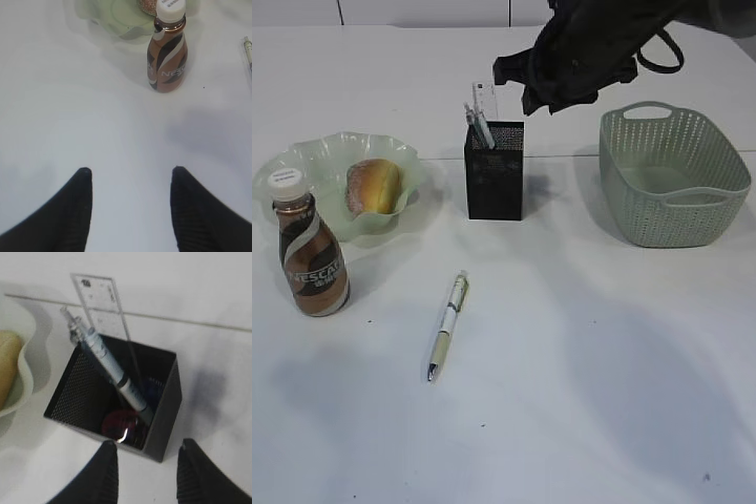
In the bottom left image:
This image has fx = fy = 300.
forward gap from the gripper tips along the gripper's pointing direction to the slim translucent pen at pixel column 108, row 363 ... 3.9 in
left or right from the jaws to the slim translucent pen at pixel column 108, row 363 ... left
